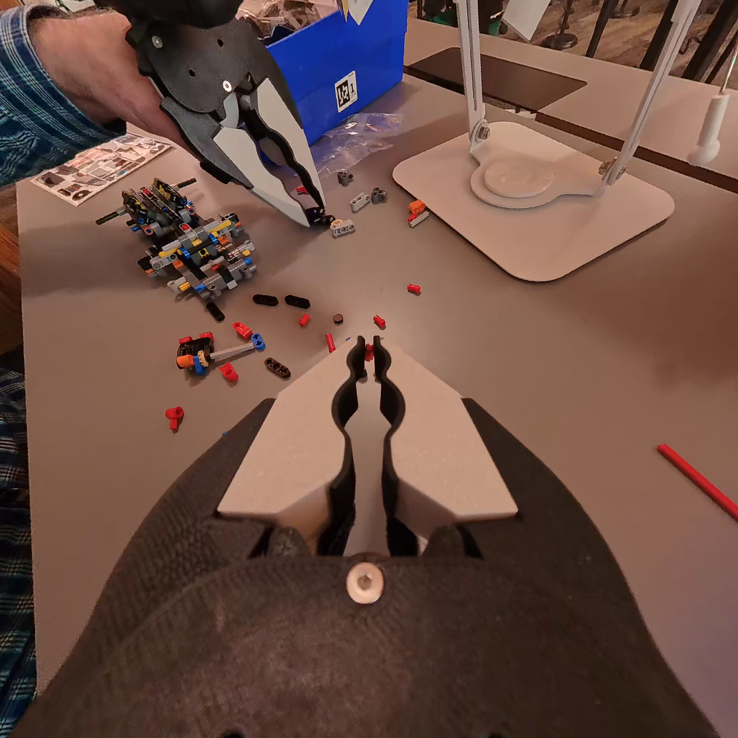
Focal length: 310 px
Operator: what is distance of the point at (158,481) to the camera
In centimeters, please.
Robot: 20.0 cm, roughly.
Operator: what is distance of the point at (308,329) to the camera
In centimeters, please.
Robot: Depth: 24.9 cm.
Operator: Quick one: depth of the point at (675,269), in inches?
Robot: It's 9.2 in away.
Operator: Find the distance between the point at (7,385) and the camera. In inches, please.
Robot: Maybe 13.2 in.
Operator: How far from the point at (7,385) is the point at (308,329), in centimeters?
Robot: The distance is about 35.8 cm.
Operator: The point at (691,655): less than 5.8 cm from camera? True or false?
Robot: False
